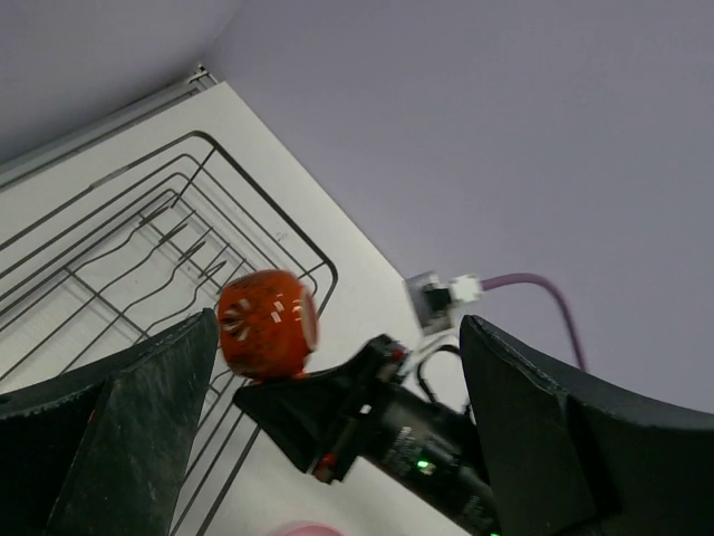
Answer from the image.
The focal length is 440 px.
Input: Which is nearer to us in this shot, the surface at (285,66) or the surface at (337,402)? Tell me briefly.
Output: The surface at (337,402), I think.
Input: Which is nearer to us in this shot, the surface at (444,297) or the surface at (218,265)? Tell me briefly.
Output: The surface at (444,297), I think.
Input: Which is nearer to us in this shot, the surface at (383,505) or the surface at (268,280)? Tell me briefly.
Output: The surface at (268,280), I think.
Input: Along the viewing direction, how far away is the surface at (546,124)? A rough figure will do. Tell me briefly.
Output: 25 in.
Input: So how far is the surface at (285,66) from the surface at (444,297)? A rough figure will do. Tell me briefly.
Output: Just about 22 in.
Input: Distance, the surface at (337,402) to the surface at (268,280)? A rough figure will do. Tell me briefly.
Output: It's about 4 in.
